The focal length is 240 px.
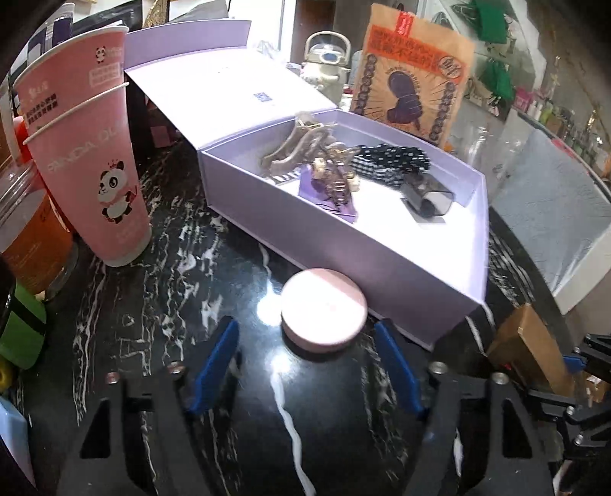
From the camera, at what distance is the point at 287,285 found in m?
0.135

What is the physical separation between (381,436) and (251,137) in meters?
0.256

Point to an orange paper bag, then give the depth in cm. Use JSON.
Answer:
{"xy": [412, 76], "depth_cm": 21.8}

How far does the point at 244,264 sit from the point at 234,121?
138 mm

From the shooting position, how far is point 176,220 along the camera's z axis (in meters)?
0.193

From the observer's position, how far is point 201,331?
13.3 cm

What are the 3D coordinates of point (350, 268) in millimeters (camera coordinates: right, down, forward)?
(28, 6, 139)

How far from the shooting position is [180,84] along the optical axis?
18.0 centimetres

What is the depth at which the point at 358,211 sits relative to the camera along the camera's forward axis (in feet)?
0.710

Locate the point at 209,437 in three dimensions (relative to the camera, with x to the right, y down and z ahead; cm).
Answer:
(-5.1, 9.7, 9.2)

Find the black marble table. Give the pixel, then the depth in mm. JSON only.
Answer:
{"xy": [172, 275], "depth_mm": 156}

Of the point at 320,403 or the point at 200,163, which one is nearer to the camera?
the point at 320,403

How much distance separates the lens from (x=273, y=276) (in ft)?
0.542

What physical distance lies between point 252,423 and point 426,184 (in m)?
0.250

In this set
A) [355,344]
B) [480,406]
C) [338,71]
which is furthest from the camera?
[338,71]

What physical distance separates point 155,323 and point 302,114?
0.827 ft

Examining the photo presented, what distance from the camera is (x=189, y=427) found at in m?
0.046

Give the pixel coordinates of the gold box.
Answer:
(531,343)

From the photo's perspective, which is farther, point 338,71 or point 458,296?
point 338,71

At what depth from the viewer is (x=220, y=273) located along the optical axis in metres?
0.162

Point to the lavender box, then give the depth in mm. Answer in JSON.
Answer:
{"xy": [344, 244], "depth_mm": 131}

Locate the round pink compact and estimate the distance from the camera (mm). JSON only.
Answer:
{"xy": [325, 309], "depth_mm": 128}
